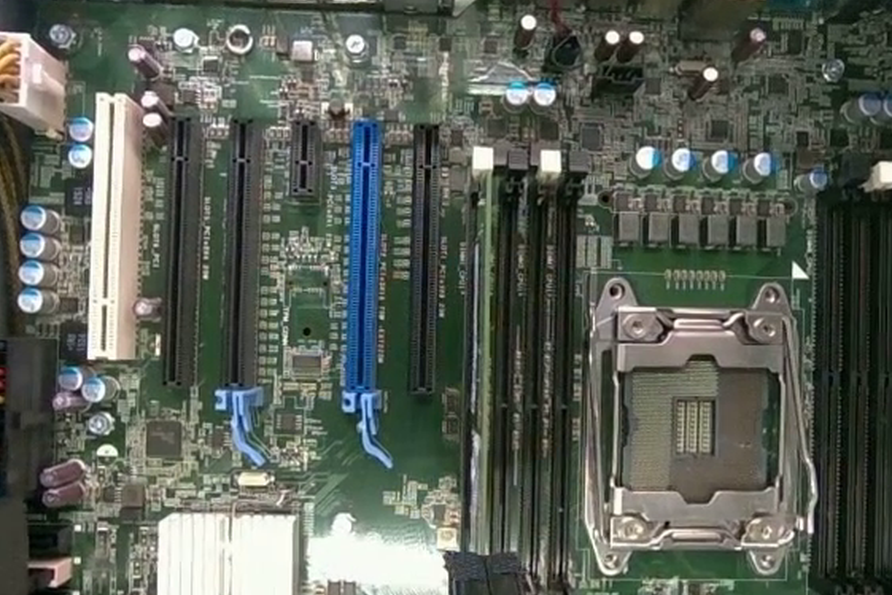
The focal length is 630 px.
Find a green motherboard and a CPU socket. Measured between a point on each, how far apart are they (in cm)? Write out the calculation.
Green motherboard: pixel (376, 524), depth ≈ 21.9 cm
CPU socket: pixel (697, 431), depth ≈ 22.2 cm
Offset in the image plane ≈ 11.8 cm
Depth offset = 22.2 − 21.9 = 0.3 cm
Total distance = √(offset in the image plane² + depth offset²) = √(11.8² + 0.3²) = 11.8 cm
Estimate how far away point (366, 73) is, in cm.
22.1
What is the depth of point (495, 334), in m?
0.22
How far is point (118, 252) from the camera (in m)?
0.20
